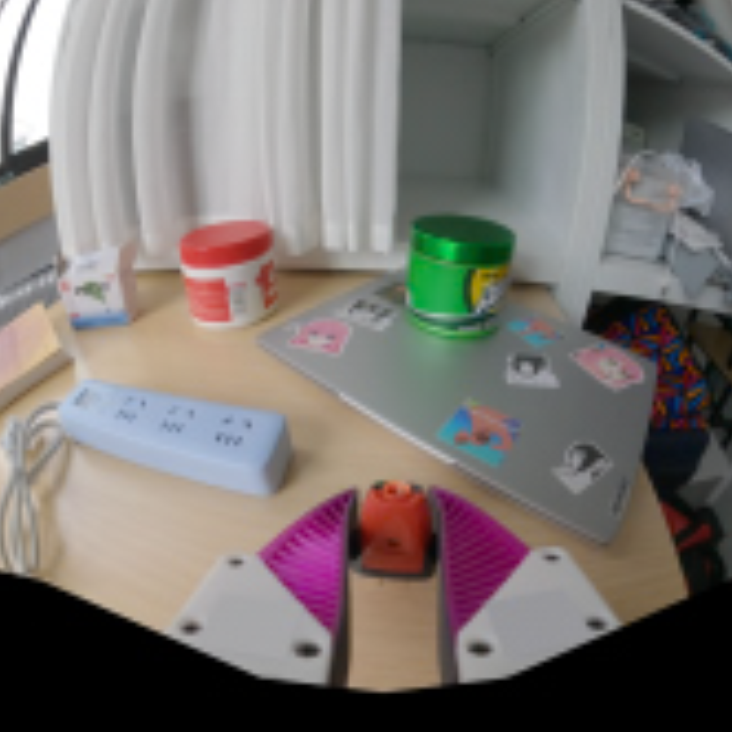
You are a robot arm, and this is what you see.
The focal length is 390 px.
depth from camera for the surface at (443, 227)

12.0 inches

does the surface at (205, 610) sit closer to the lens than the surface at (288, 553) does

Yes

Depth to the surface at (183, 160), please.

14.9 inches

What's the camera depth reading for the surface at (284, 174)?

13.4 inches

Tell me how far it is between the surface at (174, 108) and the surface at (205, 610).

18.9 inches

How far is the surface at (346, 337) from me, looking through this camera?

12.8 inches

How far would I have to move to get from the surface at (288, 553) to the surface at (443, 227) in a straight line?

11.1 inches

